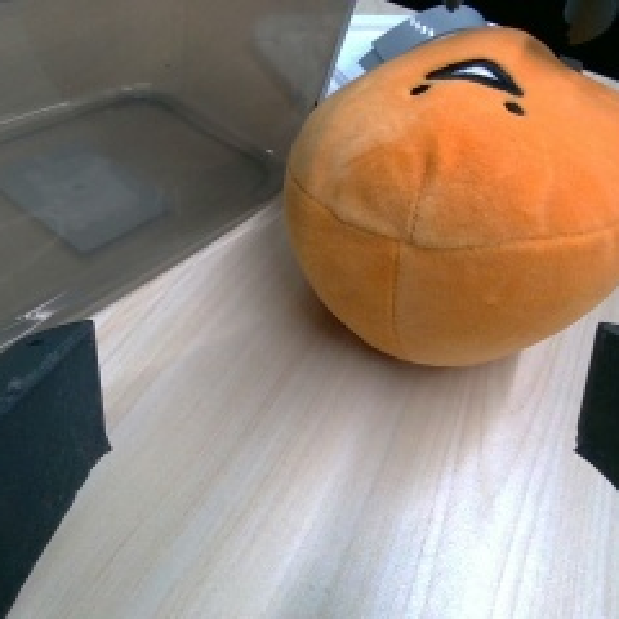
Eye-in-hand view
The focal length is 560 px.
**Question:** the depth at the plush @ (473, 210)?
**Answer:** 14 centimeters

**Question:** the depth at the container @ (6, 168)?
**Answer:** 15 centimeters

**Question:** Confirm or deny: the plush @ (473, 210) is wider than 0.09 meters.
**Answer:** yep

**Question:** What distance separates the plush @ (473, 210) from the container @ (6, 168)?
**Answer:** 12 centimeters

